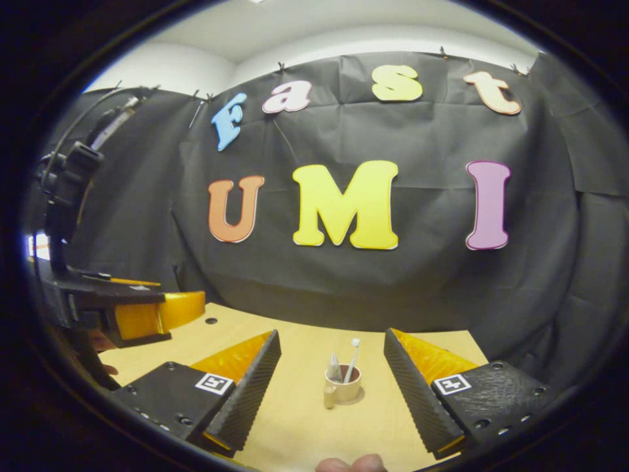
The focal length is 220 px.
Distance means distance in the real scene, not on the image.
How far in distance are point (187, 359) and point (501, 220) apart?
107.3 centimetres

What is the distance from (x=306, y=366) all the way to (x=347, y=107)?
100.7cm

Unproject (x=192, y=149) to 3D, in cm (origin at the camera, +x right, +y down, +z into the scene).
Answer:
(-70.6, -55.9, 95.4)

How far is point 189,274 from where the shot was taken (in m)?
1.009

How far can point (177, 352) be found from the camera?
0.451 meters

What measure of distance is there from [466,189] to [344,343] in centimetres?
67.9

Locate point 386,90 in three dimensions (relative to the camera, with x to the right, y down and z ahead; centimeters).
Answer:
(26.0, -66.1, 60.1)

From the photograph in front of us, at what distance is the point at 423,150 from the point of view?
57.0cm

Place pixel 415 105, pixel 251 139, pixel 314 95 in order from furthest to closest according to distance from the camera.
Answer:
pixel 251 139 → pixel 314 95 → pixel 415 105

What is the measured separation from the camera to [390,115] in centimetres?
61.1

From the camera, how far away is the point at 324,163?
0.702m

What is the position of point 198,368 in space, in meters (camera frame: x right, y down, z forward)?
(-0.070, 0.083, 0.083)

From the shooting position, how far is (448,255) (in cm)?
54.6

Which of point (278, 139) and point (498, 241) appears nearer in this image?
point (498, 241)

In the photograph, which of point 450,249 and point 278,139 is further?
point 278,139

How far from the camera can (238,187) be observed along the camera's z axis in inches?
33.61

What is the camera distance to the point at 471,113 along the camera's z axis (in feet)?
1.581

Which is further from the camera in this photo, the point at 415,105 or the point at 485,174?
the point at 415,105

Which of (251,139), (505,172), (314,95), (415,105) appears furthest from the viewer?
(251,139)

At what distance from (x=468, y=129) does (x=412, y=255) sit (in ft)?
1.847

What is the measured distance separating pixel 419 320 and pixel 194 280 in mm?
1100

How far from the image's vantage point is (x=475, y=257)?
51.2cm

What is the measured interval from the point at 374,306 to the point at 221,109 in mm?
1347
